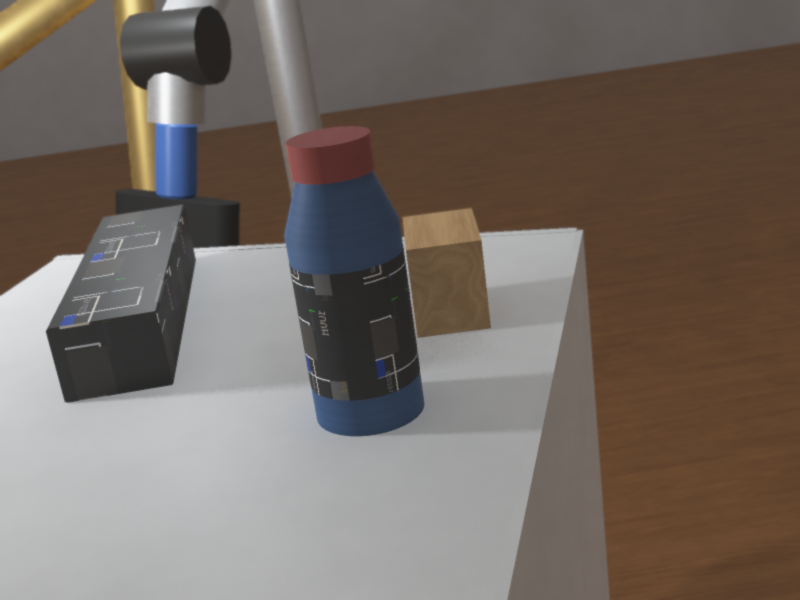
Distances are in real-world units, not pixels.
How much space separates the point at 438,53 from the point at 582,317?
11.615ft

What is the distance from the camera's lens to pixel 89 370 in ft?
1.496

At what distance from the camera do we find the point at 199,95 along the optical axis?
1.027m

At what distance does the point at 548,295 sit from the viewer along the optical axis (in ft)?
1.652

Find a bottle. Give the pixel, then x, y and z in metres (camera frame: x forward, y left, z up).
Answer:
(351,286), at (0.376, 0.017, 0.005)

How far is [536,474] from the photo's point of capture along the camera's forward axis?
366 millimetres

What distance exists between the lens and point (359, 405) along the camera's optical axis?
1.289 ft

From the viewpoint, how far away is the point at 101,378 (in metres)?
0.458

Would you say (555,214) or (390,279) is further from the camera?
(555,214)

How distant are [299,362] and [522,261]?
14.3 cm

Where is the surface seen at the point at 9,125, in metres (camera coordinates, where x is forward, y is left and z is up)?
(3.924, 1.427, 0.638)

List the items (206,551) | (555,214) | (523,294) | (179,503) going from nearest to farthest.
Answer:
(206,551) < (179,503) < (523,294) < (555,214)

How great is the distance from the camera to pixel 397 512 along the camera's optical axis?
0.346 metres

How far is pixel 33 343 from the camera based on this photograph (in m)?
0.533

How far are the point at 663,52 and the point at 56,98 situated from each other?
7.413 feet

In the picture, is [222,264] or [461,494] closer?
[461,494]

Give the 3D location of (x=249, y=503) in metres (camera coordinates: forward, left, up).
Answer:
(0.364, 0.051, -0.069)

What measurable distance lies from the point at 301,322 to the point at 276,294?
16.1 centimetres
